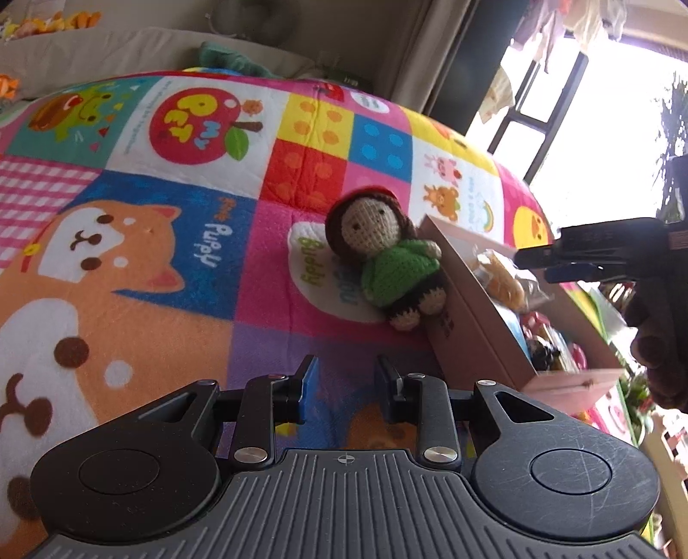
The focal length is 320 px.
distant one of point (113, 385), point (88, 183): point (88, 183)
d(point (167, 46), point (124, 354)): 1.11 m
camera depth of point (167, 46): 0.72 m
